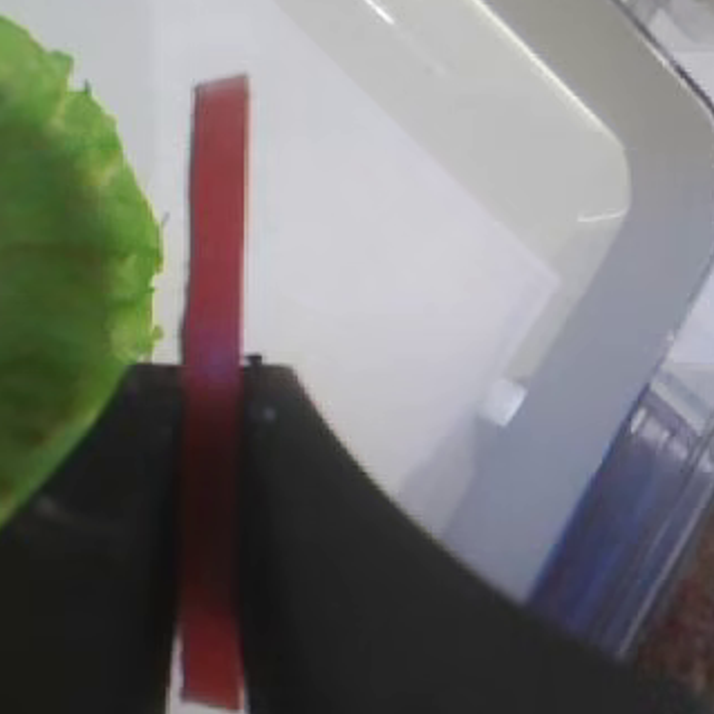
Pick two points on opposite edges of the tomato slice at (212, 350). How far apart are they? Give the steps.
Real size ≈ 6.9 cm
Endpoints: (209, 703), (216, 81)
Size in the image = √((216 − 209)² + (703 − 81)²) = 622 px
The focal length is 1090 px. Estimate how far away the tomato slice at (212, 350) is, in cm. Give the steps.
Distance from the camera = focal length × real size ÷ size in the image = 1090 × 6.9 ÷ 622 = 12.1 cm
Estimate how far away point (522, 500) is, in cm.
26.5
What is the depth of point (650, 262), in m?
0.28
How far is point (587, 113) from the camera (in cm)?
28.4
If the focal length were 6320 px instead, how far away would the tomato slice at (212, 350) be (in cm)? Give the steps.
Distance from the camera = focal length × real size ÷ size in the image = 6320 × 6.9 ÷ 622 = 70.1 cm
